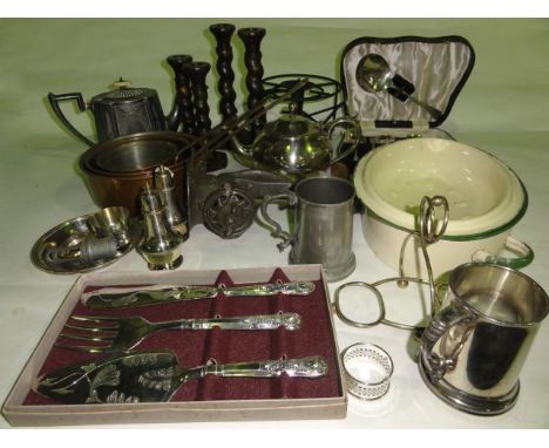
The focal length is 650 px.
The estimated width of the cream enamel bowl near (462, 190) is 8.1 inches.
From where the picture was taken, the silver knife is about 27.9 inches away.
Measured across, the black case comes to 8.2 inches.
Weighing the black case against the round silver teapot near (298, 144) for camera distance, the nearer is the round silver teapot.
